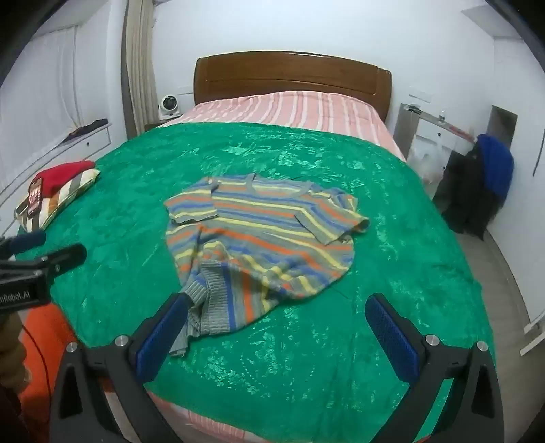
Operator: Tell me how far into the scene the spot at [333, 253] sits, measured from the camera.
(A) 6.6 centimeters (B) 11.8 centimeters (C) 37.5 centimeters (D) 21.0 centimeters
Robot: C
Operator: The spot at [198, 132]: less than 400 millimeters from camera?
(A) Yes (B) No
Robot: B
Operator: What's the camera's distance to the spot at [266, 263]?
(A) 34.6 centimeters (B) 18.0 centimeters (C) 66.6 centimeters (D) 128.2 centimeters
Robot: A
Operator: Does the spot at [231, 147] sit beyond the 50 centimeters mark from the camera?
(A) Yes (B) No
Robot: A
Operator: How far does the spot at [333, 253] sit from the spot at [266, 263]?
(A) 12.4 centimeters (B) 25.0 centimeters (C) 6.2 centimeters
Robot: A
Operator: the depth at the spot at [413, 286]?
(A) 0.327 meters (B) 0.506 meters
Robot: A
